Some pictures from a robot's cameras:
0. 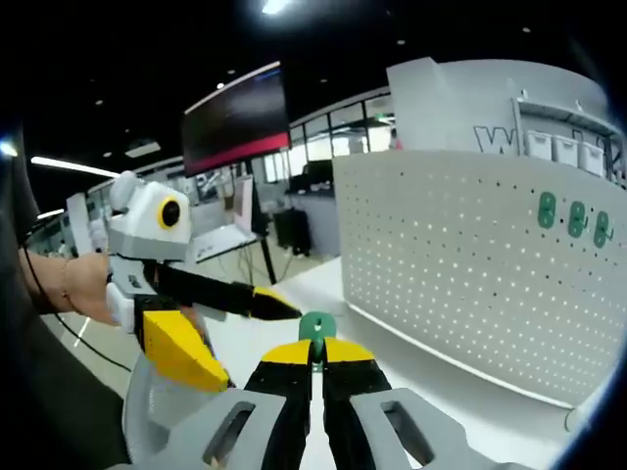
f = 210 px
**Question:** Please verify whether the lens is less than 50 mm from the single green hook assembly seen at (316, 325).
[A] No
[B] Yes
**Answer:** A

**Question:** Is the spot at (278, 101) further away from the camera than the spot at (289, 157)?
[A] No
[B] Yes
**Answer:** A

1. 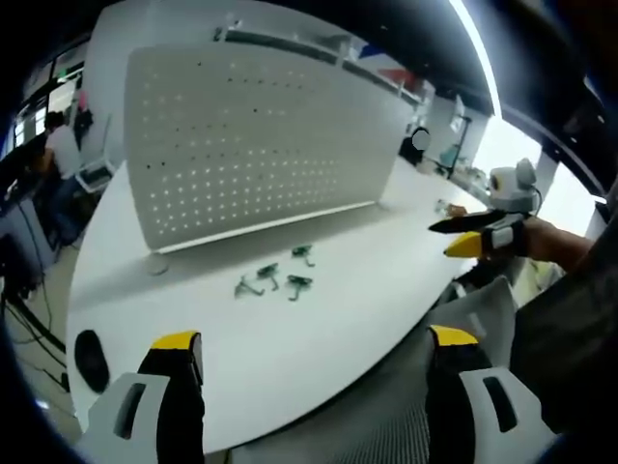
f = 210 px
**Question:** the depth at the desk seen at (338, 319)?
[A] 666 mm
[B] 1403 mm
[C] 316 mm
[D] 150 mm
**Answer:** C

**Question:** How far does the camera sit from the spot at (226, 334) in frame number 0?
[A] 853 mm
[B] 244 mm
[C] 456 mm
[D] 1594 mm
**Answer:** C

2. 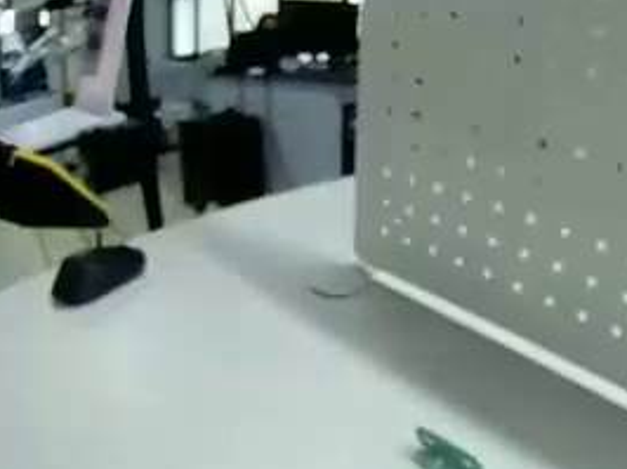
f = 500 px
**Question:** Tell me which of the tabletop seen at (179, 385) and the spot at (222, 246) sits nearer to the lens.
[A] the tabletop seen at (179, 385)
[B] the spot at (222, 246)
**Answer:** A

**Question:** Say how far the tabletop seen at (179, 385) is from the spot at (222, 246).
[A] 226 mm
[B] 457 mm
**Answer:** A

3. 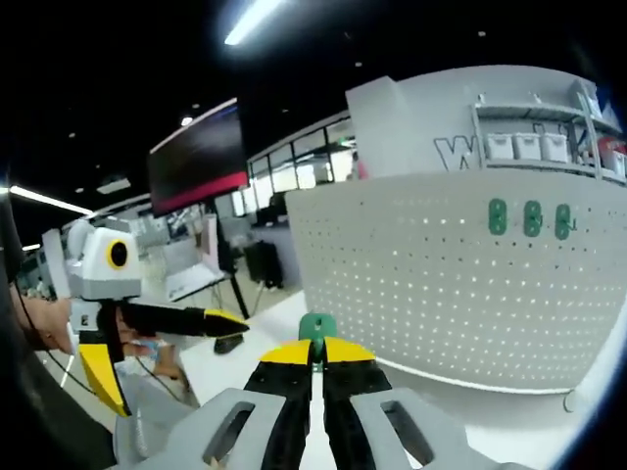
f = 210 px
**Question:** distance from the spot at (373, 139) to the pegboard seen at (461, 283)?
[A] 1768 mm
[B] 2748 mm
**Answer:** B

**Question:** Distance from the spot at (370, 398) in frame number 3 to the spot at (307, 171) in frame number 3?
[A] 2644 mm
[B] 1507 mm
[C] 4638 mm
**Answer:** C

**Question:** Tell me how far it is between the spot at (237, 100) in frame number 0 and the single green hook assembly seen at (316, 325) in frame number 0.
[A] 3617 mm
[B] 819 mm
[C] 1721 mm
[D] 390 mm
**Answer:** B

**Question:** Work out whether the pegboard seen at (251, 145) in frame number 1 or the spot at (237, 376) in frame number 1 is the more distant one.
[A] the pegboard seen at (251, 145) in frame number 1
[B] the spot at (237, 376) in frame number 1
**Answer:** A

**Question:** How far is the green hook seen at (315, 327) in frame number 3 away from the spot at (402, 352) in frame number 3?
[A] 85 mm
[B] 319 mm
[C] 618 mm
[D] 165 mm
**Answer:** B

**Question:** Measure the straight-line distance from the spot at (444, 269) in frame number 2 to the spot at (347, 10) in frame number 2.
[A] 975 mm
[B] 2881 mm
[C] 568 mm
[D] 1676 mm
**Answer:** B

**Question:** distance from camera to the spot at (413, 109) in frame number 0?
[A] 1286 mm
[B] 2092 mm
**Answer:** B

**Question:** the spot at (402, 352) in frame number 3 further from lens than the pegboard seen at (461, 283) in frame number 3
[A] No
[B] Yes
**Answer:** B

